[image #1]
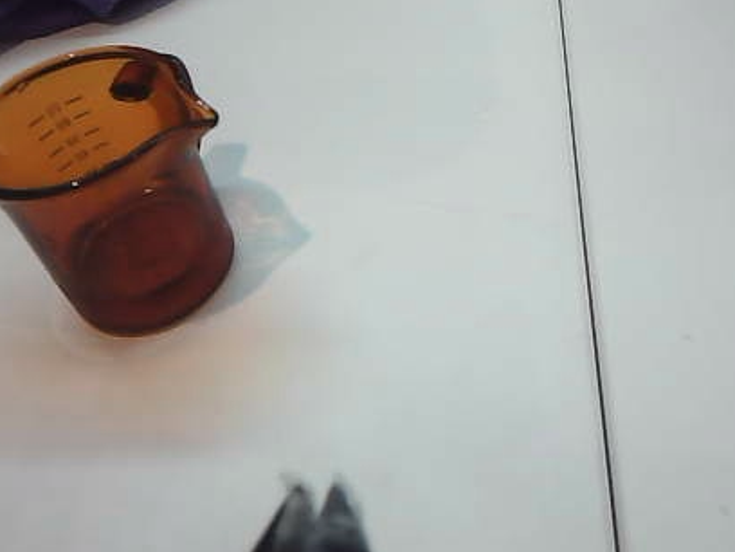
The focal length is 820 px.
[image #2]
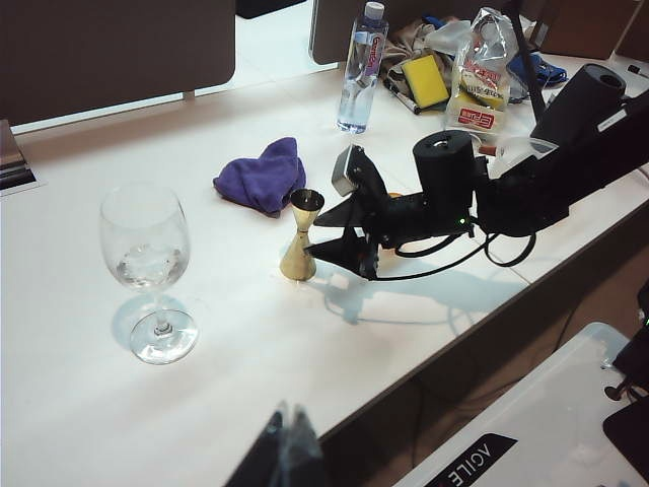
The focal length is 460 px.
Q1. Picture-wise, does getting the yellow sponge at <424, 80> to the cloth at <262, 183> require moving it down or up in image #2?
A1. down

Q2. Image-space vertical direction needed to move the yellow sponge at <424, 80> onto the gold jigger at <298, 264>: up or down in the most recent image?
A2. down

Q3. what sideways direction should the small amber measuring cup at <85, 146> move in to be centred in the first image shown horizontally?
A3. right

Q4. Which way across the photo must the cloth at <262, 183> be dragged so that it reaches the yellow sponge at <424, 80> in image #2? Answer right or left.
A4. right

